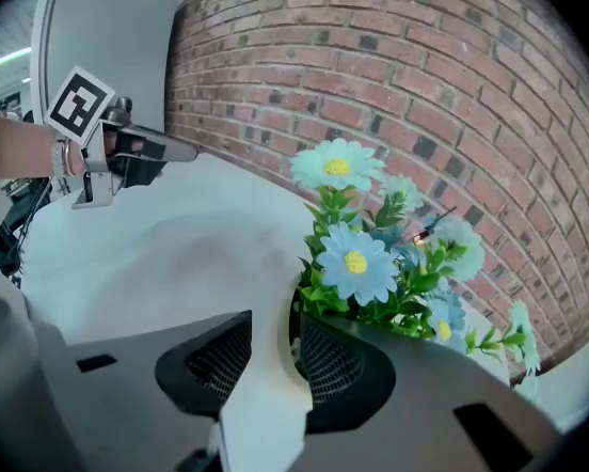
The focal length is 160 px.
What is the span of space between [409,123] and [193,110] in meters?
0.737

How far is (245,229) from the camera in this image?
0.289 meters

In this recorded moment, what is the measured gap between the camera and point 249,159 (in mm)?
483

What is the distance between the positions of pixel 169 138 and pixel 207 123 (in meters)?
0.490

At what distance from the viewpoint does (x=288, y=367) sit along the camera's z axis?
0.154 metres

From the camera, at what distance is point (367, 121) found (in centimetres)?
29.0

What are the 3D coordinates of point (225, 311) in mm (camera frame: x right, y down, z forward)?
(-83, 93, 176)

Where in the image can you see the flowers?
(357, 261)

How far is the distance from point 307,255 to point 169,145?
26.7 centimetres

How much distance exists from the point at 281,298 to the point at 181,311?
129 millimetres

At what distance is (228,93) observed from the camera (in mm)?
392

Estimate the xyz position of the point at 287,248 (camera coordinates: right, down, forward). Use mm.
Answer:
(-12, 22, 285)

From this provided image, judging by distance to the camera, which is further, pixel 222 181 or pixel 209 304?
pixel 222 181

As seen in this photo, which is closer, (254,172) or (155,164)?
(155,164)

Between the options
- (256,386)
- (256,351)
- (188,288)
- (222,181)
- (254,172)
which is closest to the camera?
(256,386)

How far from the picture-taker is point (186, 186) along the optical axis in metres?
0.333

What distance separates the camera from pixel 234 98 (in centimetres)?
39.5

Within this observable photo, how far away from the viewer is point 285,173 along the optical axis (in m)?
0.448
